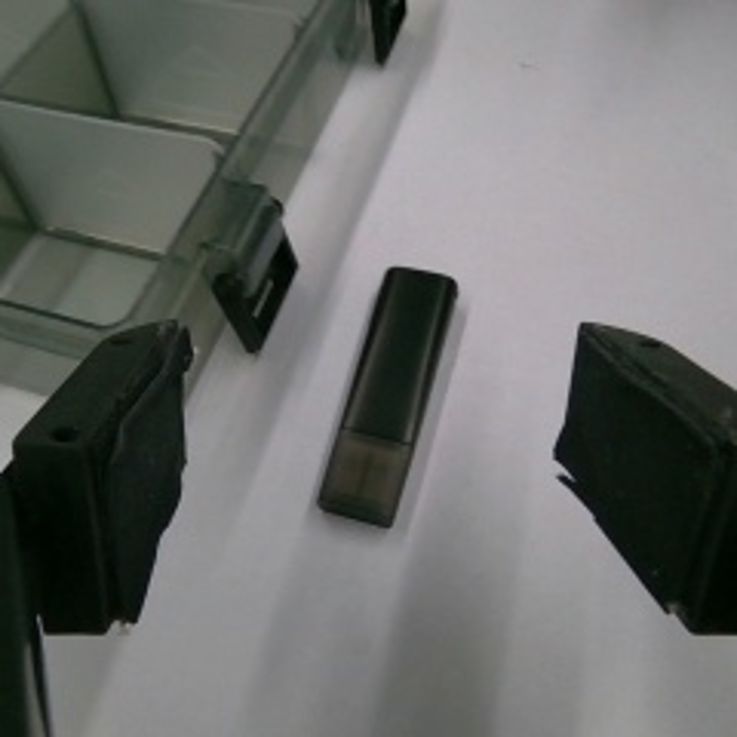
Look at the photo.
I'm curious how wide the small black rectangular stick is. about 1.7 centimeters
Depth estimate for the small black rectangular stick, please. about 14.4 centimeters
